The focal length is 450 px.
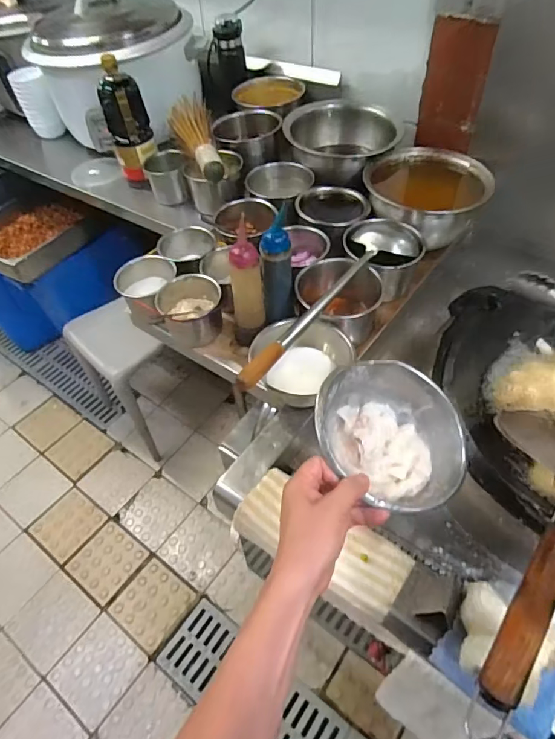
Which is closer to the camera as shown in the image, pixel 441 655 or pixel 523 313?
pixel 441 655

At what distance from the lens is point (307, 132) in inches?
46.07

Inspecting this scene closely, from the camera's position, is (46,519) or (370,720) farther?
(46,519)

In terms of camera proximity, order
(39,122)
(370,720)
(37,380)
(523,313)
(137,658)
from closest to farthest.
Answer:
(523,313), (370,720), (137,658), (39,122), (37,380)

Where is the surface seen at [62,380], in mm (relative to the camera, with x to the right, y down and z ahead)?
(-945, 47, 1999)

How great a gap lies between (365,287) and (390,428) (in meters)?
0.382

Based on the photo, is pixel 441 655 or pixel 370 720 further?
pixel 370 720

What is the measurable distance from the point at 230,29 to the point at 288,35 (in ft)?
0.787

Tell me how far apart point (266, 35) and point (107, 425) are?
1453 mm

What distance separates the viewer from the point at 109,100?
1.058 m

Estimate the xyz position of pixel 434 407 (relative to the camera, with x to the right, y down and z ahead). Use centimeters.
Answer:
(17.9, 4.4, 51.8)

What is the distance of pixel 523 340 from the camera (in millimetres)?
771

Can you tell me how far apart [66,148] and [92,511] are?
4.056 ft

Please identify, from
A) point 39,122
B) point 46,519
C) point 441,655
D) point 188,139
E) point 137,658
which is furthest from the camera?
point 46,519

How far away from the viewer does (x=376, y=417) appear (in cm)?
52.2

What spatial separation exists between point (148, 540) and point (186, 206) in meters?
1.052

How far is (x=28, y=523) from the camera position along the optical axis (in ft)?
5.170

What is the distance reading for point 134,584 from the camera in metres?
1.401

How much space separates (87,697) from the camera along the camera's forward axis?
48.09 inches

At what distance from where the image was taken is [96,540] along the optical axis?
152.1cm

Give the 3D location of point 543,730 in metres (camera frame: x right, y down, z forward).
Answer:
(0.277, 0.376, 0.473)

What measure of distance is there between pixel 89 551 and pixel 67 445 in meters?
0.457

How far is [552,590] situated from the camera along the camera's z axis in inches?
15.99
